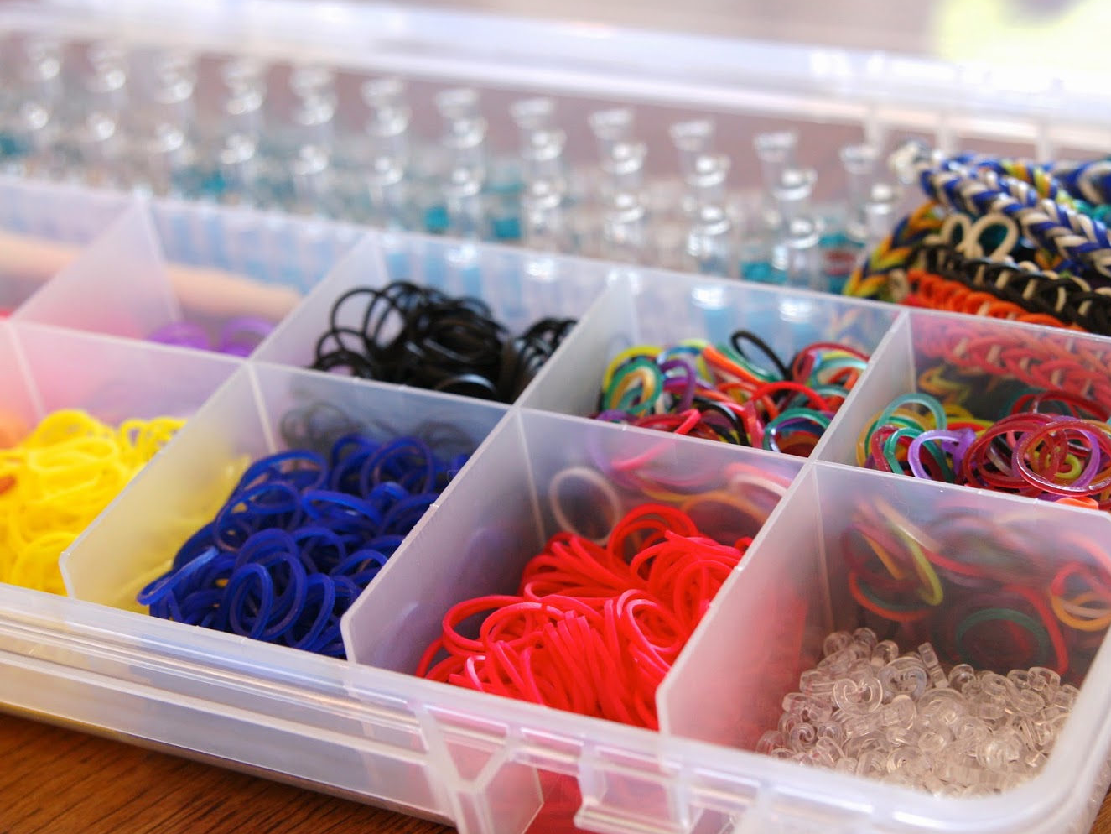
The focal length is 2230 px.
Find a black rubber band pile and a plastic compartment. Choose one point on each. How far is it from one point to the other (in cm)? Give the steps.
Black rubber band pile: at (435, 342), depth: about 35.2 cm
Plastic compartment: at (827, 602), depth: about 31.0 cm
Gap in the image plane: about 7.0 cm
Depth gap = 35.2 - 31.0 = 4.2 cm
Straight-line distance = sqrt(gap in the image plane^2 + depth gap^2) = sqrt(7.0^2 + 4.2^2) = 8.2 cm
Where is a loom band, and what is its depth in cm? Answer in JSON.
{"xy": [1052, 473], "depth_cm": 30.7}
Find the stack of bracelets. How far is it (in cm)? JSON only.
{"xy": [1082, 244], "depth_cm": 33.7}
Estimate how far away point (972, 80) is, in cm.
38.4
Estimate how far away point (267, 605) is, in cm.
30.6
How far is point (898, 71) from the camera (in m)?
0.388
